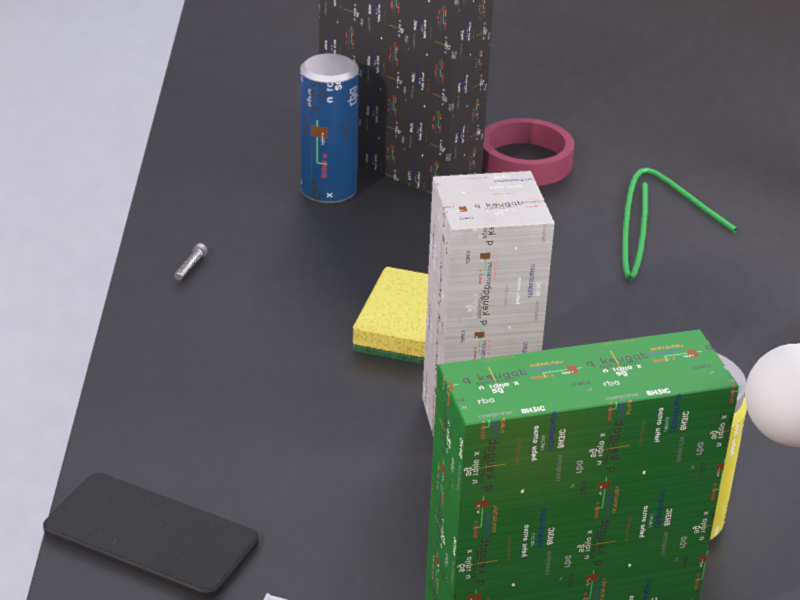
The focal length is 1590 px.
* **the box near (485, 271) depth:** 1.11 metres
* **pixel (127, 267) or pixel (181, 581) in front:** Pixel (181, 581)
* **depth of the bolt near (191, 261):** 1.39 metres
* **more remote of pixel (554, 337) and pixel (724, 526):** Pixel (554, 337)
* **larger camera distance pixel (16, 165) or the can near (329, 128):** Pixel (16, 165)
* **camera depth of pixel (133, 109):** 3.23 metres
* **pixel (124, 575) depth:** 1.09 metres
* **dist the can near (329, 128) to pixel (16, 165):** 1.73 metres
